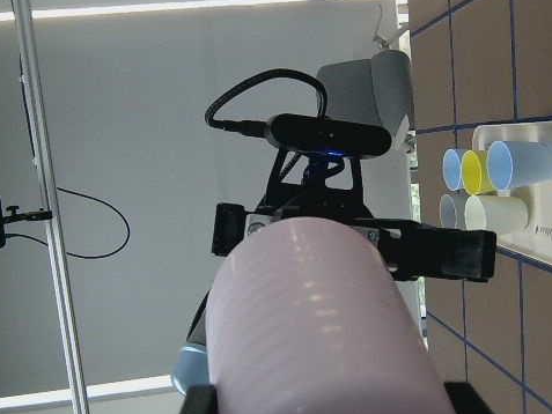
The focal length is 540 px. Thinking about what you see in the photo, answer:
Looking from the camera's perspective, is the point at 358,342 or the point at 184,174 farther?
the point at 184,174

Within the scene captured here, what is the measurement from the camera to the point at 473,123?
1053 millimetres

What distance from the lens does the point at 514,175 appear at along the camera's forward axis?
77.8 centimetres

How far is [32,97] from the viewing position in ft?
3.982

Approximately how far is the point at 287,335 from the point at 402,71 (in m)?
1.922

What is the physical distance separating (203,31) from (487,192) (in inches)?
56.00

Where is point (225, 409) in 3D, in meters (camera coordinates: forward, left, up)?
(0.127, 0.012, -0.048)

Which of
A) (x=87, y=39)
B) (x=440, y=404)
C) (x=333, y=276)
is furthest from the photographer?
(x=87, y=39)

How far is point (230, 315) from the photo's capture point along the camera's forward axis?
0.149 m

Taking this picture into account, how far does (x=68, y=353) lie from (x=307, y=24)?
1432 mm

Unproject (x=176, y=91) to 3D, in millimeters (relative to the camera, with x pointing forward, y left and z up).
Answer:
(2082, 381, 441)

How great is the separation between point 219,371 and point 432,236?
0.196 metres

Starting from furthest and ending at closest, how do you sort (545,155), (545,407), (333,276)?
(545,407), (545,155), (333,276)

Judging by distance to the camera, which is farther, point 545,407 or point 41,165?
point 41,165

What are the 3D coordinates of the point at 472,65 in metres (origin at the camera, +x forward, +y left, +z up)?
(1.034, -0.380, 0.274)

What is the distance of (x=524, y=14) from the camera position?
84.7 cm

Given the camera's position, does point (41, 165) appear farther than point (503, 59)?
Yes

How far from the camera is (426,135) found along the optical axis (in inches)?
51.28

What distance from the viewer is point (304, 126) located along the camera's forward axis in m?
0.373

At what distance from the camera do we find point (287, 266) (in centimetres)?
15.1

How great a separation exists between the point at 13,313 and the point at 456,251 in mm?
2542

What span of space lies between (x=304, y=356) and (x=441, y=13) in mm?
1174

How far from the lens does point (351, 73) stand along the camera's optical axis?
2072 millimetres
